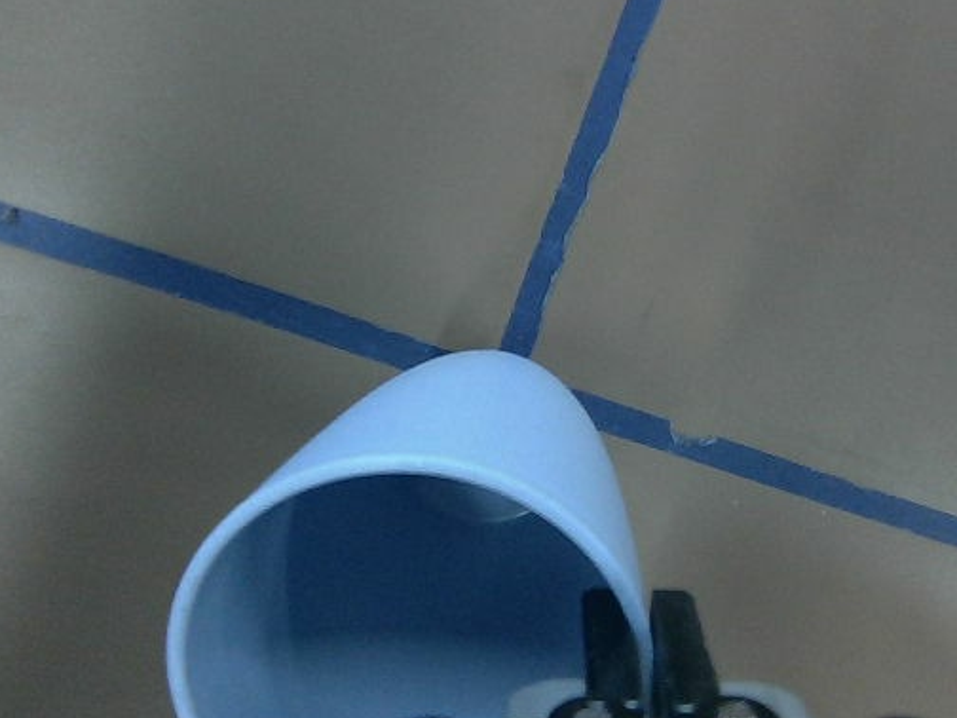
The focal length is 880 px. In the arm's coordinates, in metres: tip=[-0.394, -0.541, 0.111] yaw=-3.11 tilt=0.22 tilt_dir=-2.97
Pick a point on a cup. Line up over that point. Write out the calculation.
Cup: pixel (403, 574)
Going straight down, the gripper lands at: (558, 533)
Error right in the image ≈ -0.040 m
Error up in the image ≈ -0.003 m
Image right, in the arm's axes = (cos(yaw), sin(yaw)) = (cos(-3.11), sin(-3.11)) = (-1.000, -0.032)
Image up, in the arm's axes = (-sin(yaw), cos(yaw)) = (0.032, -1.000)
Move = error right × image right + error up × image up = -0.040 × (-1.000, -0.032) + (-0.003) × (0.032, -1.000) = (0.040, 0.004) m
Goal = tip + move = (-0.394, -0.541) + (0.040, 0.004) = (-0.354, -0.537) m
Length of the move = √(0.040² + 0.004²) = 0.040 m
Lined up already (within 0.02 m)? 0.040 ≥ 0.02, so no
